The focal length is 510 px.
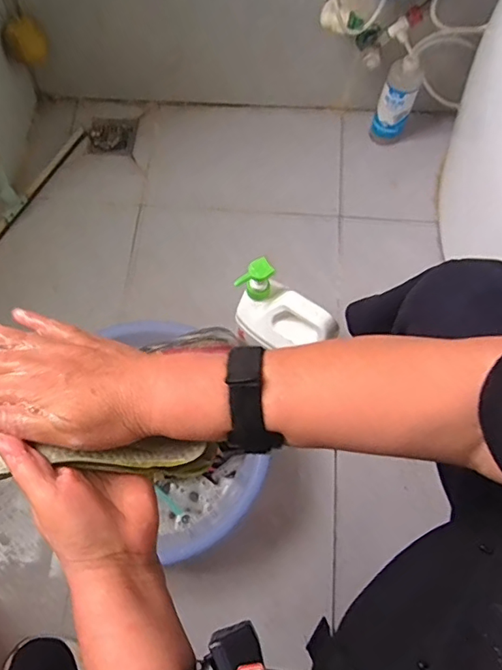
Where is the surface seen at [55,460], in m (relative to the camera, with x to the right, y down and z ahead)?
(-0.129, 0.083, 0.323)

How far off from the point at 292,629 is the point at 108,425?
0.59 meters

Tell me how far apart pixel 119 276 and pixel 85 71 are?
473 millimetres

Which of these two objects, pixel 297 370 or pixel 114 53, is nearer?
pixel 297 370

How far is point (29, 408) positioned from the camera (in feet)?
1.05

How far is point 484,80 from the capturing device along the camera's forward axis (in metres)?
0.89

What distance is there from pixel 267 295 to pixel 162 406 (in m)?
0.42

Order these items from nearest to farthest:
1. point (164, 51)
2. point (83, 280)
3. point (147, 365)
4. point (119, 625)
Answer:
point (119, 625) → point (147, 365) → point (83, 280) → point (164, 51)

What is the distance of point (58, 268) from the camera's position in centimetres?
96.9

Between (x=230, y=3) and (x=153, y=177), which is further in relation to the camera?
(x=153, y=177)

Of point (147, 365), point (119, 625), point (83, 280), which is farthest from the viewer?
point (83, 280)

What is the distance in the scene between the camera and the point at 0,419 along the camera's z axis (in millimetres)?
318

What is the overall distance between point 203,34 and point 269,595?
1014mm

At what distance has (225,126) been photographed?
1124 millimetres

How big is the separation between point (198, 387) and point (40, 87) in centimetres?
109.2

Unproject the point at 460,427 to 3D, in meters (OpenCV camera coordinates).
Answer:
(0.111, 0.050, 0.287)

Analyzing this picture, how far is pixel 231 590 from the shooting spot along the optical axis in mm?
769

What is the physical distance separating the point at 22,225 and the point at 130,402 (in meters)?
0.82

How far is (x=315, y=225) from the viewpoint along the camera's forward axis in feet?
3.41

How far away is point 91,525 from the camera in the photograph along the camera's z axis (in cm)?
30.6

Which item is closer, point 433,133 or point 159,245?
point 159,245

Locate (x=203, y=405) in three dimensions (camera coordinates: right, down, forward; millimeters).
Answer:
(-30, 44, 316)

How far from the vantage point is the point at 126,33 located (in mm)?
1032
